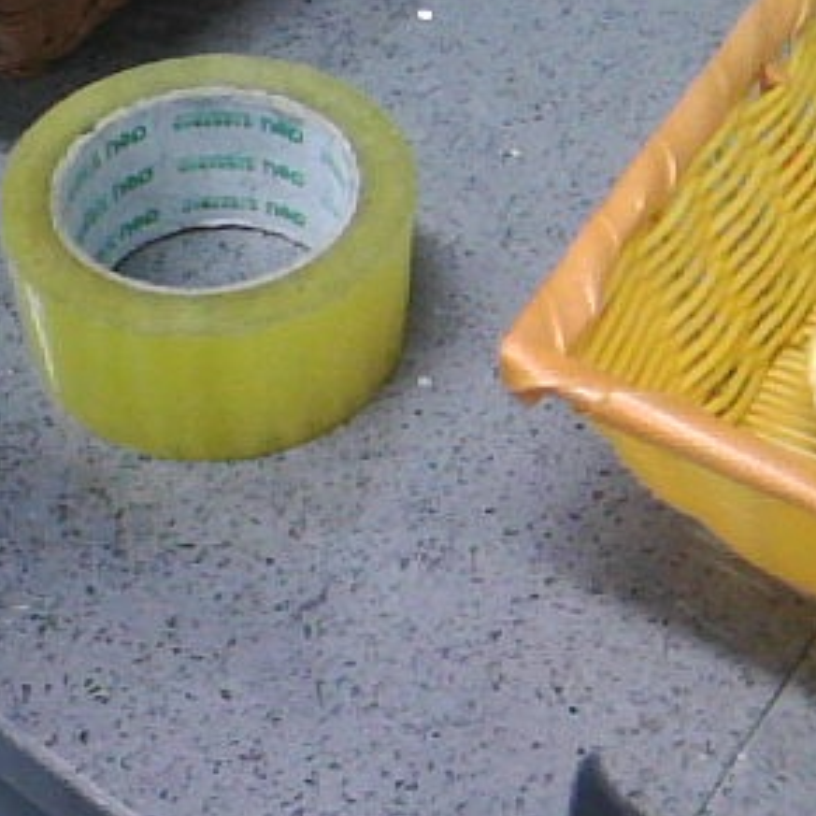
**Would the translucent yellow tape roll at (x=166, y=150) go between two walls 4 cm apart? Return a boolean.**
false

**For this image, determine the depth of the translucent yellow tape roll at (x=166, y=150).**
Depth: 39.8 cm.

